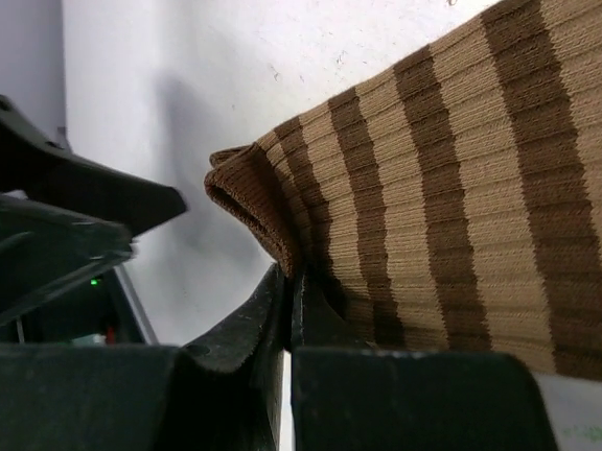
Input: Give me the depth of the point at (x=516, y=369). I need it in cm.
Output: The depth is 3.4cm.
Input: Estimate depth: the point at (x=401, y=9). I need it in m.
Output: Its depth is about 0.107m.
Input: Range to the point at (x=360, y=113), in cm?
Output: Roughly 11.4cm from the viewpoint.
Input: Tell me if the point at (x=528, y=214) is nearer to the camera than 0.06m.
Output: no
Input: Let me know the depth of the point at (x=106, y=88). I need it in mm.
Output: Close to 339mm.
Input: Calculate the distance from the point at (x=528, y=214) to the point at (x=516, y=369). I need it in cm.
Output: My estimate is 5.8cm.
